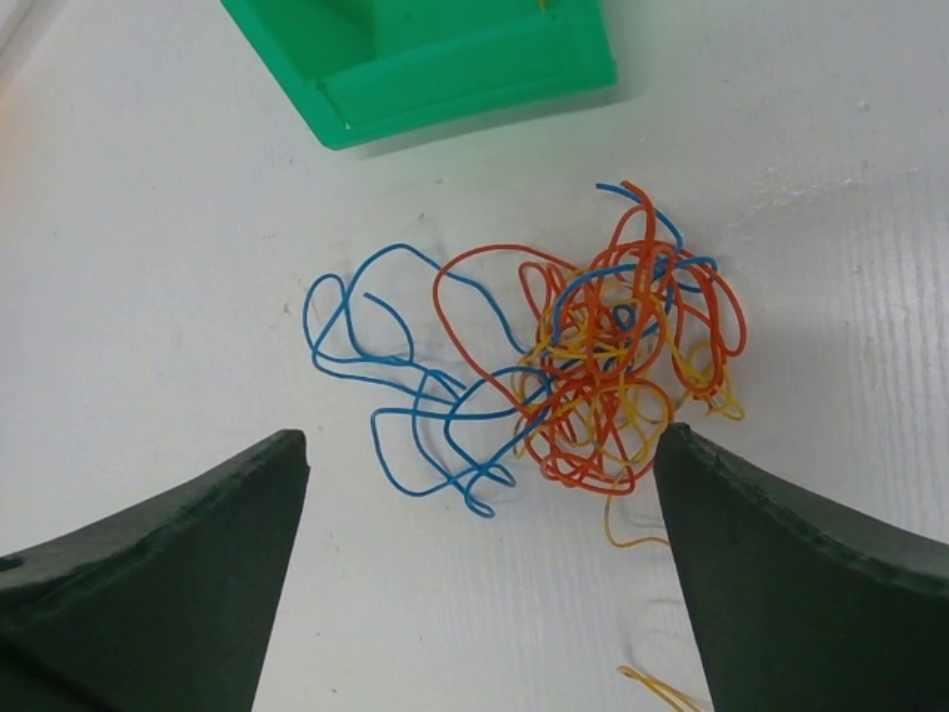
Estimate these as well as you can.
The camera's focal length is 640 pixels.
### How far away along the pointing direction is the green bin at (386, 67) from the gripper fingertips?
14.4 cm

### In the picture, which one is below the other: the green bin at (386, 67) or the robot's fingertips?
the robot's fingertips

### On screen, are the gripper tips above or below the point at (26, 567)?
above

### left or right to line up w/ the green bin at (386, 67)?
left

